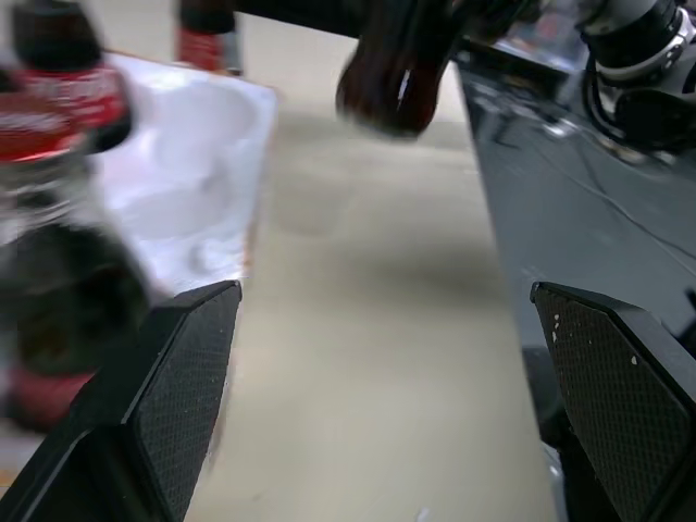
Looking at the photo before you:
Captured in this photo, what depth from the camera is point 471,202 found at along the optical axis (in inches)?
16.26

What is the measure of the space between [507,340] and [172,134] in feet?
0.867

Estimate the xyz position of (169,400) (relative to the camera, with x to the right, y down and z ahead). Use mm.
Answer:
(-27, 21, 63)

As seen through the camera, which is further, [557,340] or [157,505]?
[557,340]

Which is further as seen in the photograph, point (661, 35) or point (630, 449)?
point (661, 35)

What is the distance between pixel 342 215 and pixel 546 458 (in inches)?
8.81

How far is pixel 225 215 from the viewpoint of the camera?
0.205 m

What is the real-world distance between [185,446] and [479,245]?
33.5cm

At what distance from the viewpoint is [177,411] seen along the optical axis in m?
0.066

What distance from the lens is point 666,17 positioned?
0.288 meters

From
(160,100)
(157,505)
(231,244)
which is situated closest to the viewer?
(157,505)

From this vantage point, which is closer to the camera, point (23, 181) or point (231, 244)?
point (23, 181)

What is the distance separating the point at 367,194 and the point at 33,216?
0.304 meters

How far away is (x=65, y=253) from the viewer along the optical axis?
109 mm

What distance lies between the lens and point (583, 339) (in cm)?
8.2

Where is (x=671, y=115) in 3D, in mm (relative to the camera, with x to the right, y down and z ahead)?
(239, -109, 315)

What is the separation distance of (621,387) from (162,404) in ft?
0.236

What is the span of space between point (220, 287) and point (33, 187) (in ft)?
0.157

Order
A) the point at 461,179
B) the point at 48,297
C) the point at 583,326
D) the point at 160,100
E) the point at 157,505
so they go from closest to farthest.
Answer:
the point at 157,505 → the point at 583,326 → the point at 48,297 → the point at 160,100 → the point at 461,179

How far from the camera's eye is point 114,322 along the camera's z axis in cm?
13.1

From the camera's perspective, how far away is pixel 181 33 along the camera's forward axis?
31.9 centimetres

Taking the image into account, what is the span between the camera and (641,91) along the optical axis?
0.316 m

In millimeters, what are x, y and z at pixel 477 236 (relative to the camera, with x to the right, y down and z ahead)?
(114, -23, 379)
